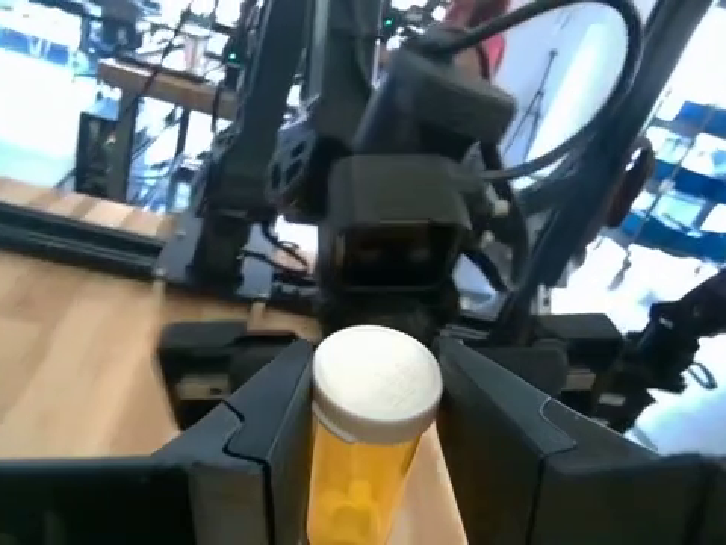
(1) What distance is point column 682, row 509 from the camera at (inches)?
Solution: 1.6 inches.
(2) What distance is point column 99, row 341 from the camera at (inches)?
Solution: 16.1 inches.
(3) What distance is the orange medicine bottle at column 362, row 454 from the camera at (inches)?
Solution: 3.7 inches.
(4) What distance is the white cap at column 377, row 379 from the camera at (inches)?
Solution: 3.7 inches.
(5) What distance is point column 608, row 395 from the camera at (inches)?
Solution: 26.3 inches.
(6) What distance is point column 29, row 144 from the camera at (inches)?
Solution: 107.8 inches.
